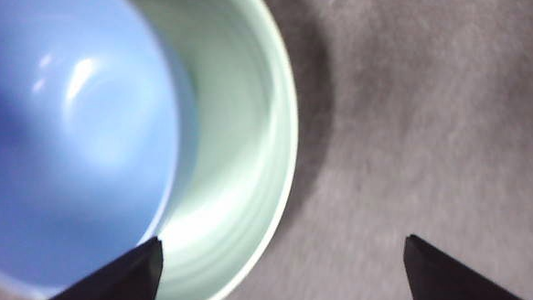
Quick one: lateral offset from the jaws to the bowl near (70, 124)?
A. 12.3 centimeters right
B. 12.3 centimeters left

B.

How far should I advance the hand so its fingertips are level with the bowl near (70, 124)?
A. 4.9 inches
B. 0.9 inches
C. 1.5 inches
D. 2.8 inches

A.

